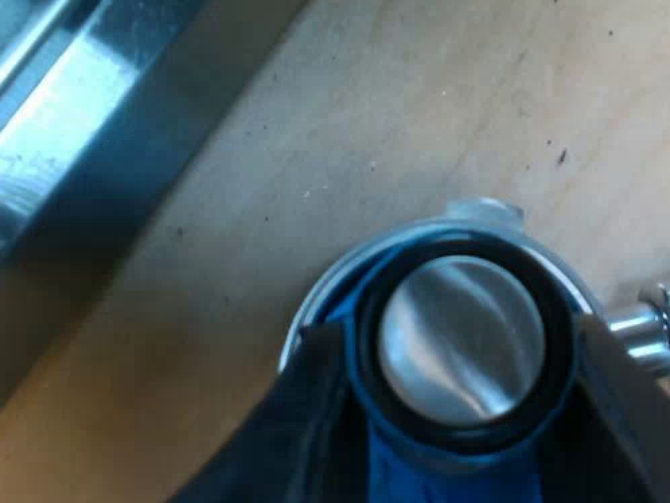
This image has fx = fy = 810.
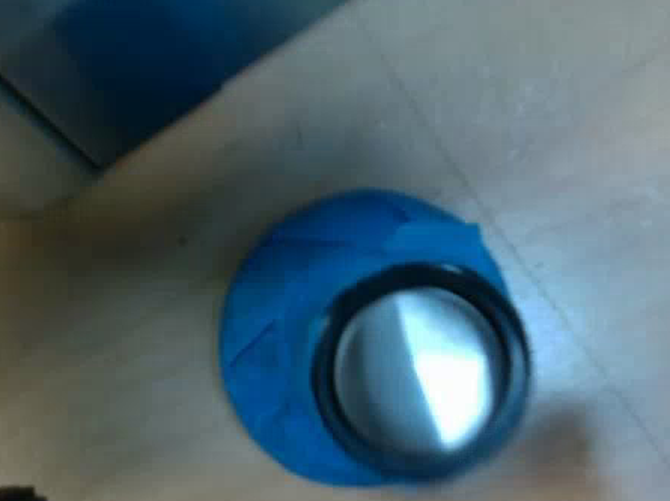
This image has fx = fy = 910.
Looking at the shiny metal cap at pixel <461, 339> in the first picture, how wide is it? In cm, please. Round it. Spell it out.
Two centimetres.
